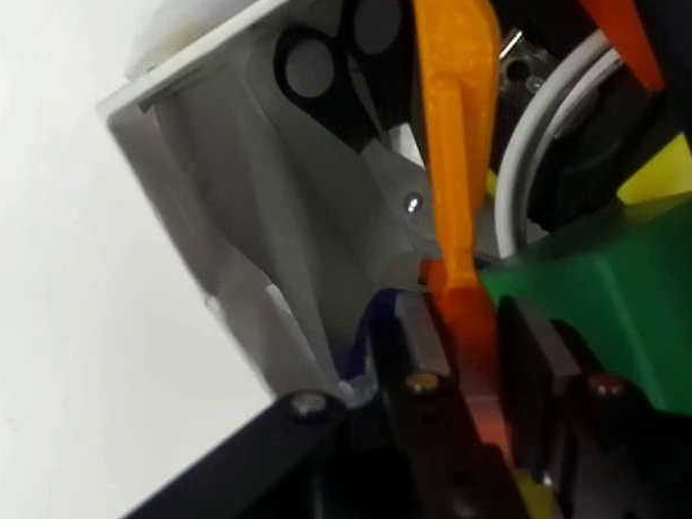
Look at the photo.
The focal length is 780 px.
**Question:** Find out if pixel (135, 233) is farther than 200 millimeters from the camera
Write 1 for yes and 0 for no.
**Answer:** 1

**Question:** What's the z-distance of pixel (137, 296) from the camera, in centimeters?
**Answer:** 32.6 centimeters.

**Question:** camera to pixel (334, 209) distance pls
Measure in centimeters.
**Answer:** 28.6 centimeters.

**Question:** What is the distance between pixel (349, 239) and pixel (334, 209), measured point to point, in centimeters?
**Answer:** 1.3 centimeters.

